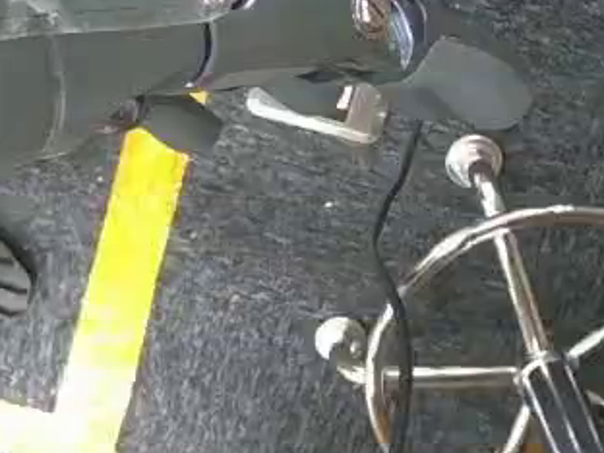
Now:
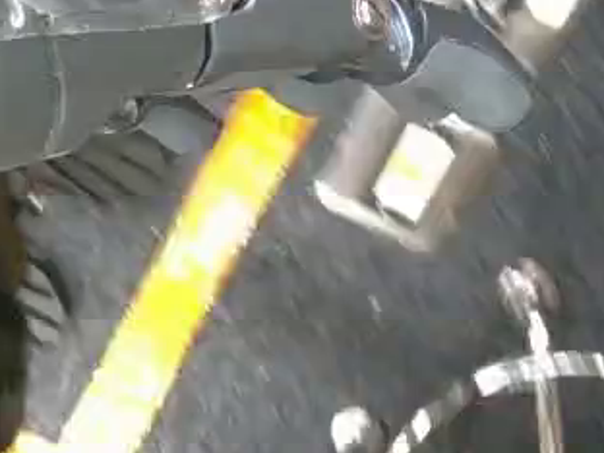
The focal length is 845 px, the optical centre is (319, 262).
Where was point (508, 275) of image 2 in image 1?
[452, 150]
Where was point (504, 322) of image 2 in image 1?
[457, 196]
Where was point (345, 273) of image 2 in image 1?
[292, 181]
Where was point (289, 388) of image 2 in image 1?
[264, 307]
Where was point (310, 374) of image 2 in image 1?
[282, 289]
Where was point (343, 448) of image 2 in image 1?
[329, 353]
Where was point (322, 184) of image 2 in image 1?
[251, 98]
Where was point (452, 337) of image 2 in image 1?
[409, 222]
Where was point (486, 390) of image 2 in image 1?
[452, 256]
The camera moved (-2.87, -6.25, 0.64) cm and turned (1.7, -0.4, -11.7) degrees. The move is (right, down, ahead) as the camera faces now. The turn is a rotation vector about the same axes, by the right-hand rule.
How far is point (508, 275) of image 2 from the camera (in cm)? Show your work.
Match in image 1: (452, 150)
Lens distortion: small
Without the rotation = (452, 150) rotated by (-1.7, 0.4, 11.7) degrees = (475, 205)
Disparity in y = 205 − 275 = -70 px
Pixels from centre = 205 − 262 = -57 px
Depth = (focal length × move down − pixels from centre × move ahead) / disparity = (845 × (-6.25) − (-57) × 0.64) / (-70) = (-5281.25 − (-36.48)) / (-70) = -5244.77 / (-70) = 74.9 cm
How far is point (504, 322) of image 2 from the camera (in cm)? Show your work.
Match in image 1: (457, 196)
Lens distortion: small
Without the rotation = (457, 196) rotated by (-1.7, 0.4, 11.7) degrees = (471, 251)
Disparity in y = 251 − 322 = -71 px
Pixels from centre = 251 − 262 = -11 px
Depth = (focal length × move down − pixels from centre × move ahead) / disparity = (845 × (-6.25) − (-11) × 0.64) / (-71) = (-5281.25 − (-7.04)) / (-71) = -5274.21 / (-71) = 74.3 cm
